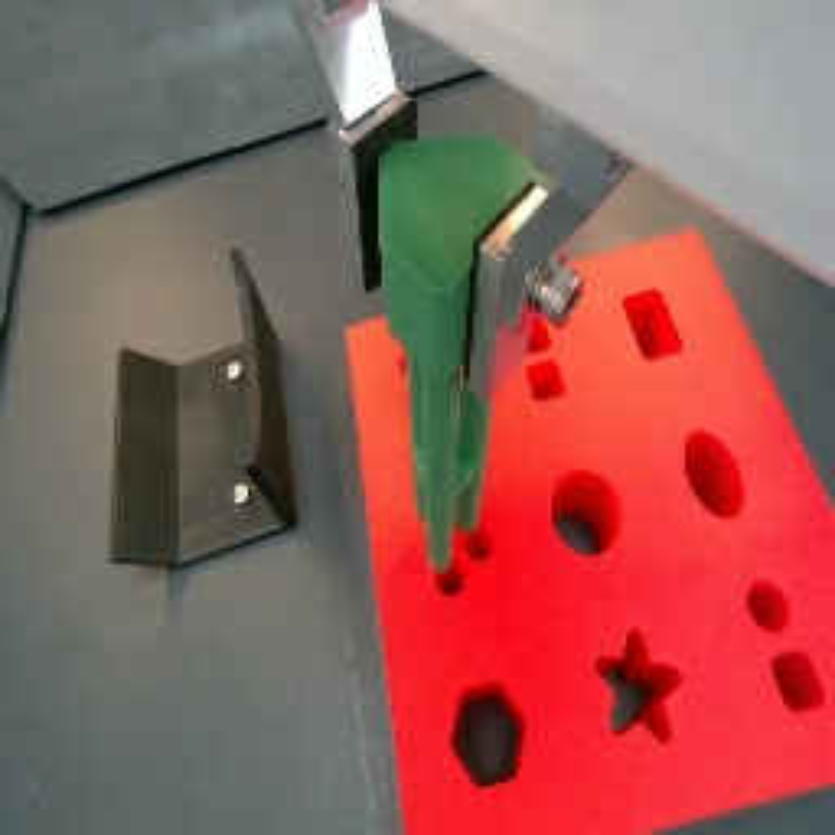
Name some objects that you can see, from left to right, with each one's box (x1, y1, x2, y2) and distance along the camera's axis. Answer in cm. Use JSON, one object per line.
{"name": "black metal bracket", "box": [111, 251, 297, 568], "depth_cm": 35.1}
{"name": "red board with holes", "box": [349, 232, 835, 835], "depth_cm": 23.9}

